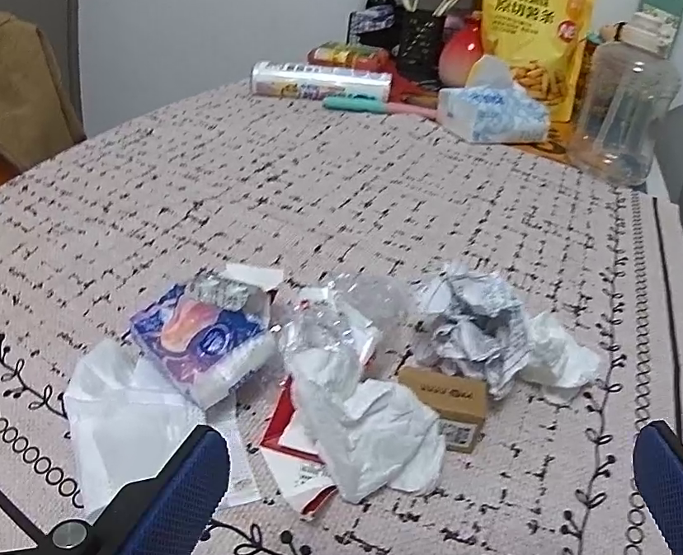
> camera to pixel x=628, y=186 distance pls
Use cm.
About 58.7 centimeters
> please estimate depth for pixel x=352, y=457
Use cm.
About 21.3 centimeters
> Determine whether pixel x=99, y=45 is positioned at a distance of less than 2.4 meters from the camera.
Yes
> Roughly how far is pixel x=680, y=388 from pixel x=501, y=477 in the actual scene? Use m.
About 0.168 meters
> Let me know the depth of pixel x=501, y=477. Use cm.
About 24.1 centimeters
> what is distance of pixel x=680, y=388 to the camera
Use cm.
About 29.6 centimeters
